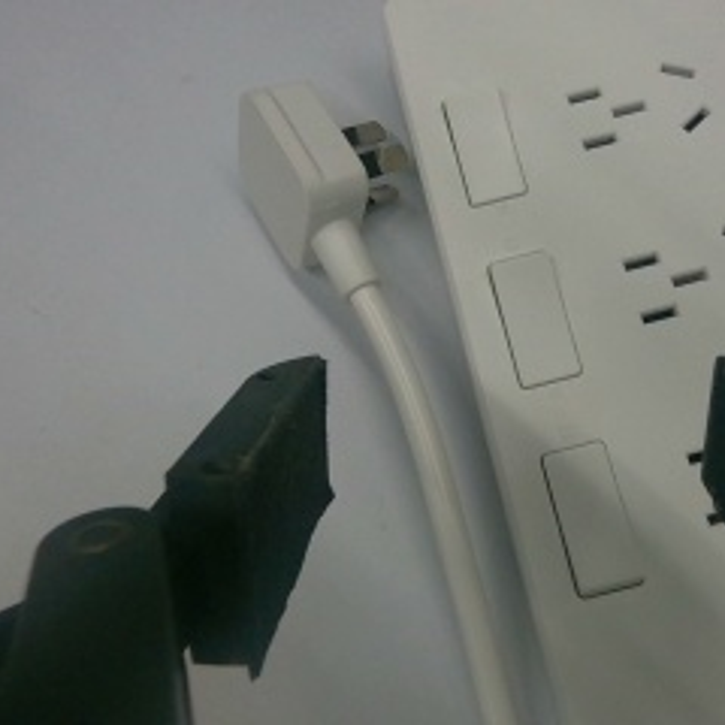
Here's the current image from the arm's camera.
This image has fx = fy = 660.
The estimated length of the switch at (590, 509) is 2.9 cm.
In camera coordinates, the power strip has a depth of 14.7 cm.
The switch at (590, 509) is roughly 1.3 cm across.
